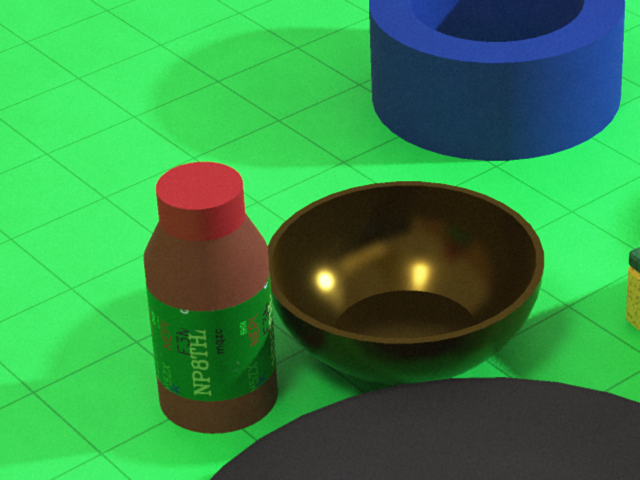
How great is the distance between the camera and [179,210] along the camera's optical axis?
0.697 metres

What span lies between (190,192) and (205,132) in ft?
0.689

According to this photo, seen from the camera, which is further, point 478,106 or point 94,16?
point 94,16

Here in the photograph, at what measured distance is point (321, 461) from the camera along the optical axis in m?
0.702

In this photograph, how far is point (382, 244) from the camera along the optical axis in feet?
2.643

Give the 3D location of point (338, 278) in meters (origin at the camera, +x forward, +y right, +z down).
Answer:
(0.798, 0.007, 0.015)

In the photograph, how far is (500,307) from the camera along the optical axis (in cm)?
77.8

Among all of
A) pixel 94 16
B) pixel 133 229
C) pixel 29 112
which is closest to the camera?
pixel 133 229

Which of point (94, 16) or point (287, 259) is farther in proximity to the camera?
point (94, 16)

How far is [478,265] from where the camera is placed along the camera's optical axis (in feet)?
2.607

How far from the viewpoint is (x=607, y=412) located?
0.710 m

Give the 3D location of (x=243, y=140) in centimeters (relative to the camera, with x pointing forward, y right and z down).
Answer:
(90.5, -3.3, -4.3)

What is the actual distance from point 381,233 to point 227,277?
11.4cm

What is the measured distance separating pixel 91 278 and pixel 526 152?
195 millimetres

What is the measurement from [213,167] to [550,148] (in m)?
0.215

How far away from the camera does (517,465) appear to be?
707 mm

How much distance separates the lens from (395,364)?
2.380 feet
